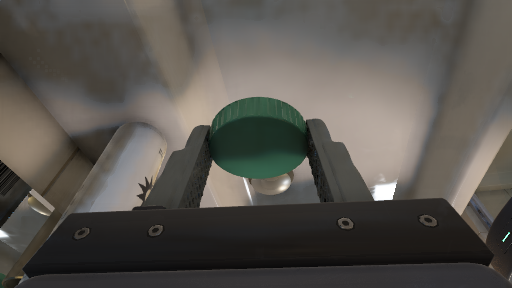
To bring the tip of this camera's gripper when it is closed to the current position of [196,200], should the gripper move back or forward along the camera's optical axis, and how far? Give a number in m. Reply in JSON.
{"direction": "back", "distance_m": 0.042}

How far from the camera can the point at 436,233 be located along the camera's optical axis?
64 millimetres

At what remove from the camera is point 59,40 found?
0.22 m

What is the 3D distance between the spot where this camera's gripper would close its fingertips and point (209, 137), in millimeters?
31

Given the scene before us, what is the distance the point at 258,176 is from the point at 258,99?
0.180 ft

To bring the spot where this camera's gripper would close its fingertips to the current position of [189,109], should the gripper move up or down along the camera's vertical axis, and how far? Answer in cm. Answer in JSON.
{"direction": "up", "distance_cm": 3.3}

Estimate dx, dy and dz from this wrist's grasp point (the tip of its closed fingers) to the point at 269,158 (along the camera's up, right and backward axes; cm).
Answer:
(-1.3, 0.6, 0.6)

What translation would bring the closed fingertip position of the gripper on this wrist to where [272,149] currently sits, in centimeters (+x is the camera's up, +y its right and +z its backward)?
(-0.8, 0.8, 1.2)

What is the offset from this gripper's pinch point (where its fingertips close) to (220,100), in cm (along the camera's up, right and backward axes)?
(4.9, -4.5, -16.4)

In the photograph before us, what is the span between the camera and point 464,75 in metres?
0.28

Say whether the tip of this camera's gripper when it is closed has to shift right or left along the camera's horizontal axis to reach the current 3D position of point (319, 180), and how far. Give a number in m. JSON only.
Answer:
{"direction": "right", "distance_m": 0.027}

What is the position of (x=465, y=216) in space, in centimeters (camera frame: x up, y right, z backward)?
(-40.4, 116.7, -148.0)

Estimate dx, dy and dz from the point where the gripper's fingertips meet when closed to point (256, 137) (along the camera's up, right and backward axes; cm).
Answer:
(-0.1, -0.1, 2.0)

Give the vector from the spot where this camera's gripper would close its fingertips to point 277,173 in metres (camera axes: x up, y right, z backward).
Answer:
(-0.024, 0.012, -0.006)

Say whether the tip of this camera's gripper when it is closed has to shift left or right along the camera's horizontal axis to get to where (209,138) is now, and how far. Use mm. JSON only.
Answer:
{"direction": "left", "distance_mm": 28}

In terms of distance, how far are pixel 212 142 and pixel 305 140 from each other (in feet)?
0.17

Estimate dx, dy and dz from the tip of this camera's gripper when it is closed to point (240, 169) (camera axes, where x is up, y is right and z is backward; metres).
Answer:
(-0.021, -0.011, -0.003)

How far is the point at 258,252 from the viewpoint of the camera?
63 mm

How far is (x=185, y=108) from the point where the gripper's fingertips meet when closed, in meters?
0.14

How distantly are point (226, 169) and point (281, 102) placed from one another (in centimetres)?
5.6
